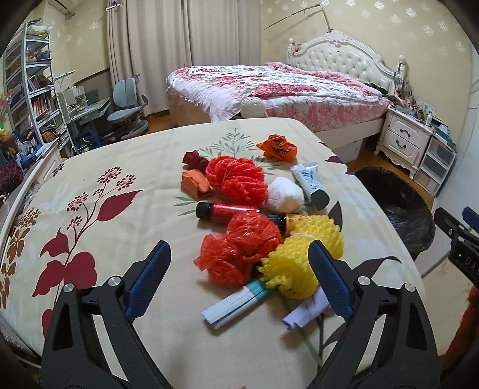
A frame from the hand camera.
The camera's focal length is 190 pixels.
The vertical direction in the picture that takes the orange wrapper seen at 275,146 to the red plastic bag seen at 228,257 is down.
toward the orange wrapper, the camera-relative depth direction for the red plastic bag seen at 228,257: farther
